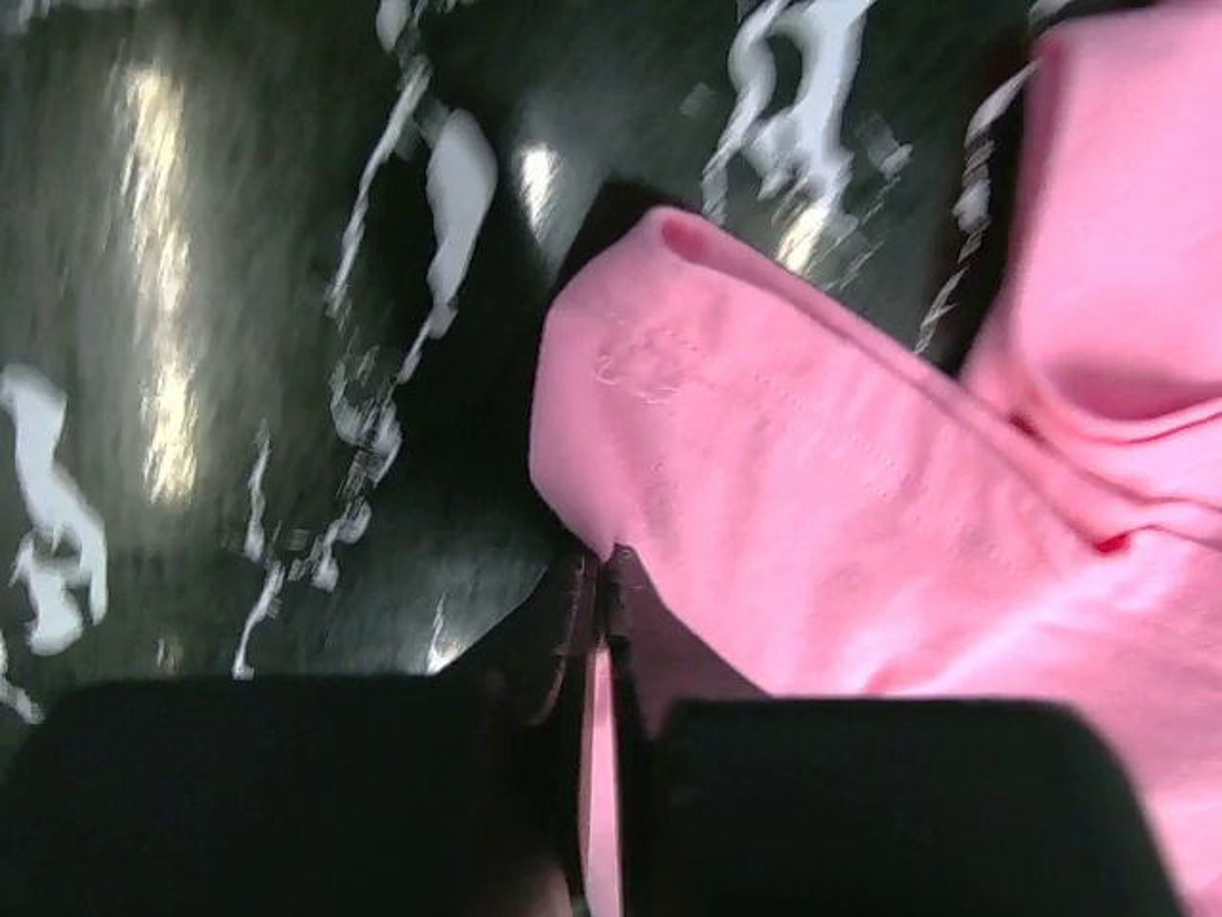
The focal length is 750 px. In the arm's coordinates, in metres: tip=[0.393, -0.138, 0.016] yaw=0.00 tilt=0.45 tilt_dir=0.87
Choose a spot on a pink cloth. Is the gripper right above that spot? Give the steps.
Pink cloth: at (863, 526)
Where the gripper would land: (597, 546)
Offset right in the image: about 0.056 m
Offset up in the image: about 0.002 m
Image right, in the arm's axes = (cos(yaw), sin(yaw)) = (cos(0.00), sin(0.00)) = (1.000, 0.000)
Image up, in the arm's axes = (-sin(yaw), cos(yaw)) = (0.000, 1.000)
Move = offset right * image right + offset up * image up = 0.056 * (1.000, 0.000) + 0.002 * (0.000, 1.000) = (0.056, 0.002) m
New position = tip + move = (0.393, -0.138) + (0.056, 0.002) = (0.449, -0.136) m
Length of the move = sqrt(0.056^2 + 0.002^2) = 0.056 m
Lined up (within 0.02 m)? 0.056 >= 0.02, so no
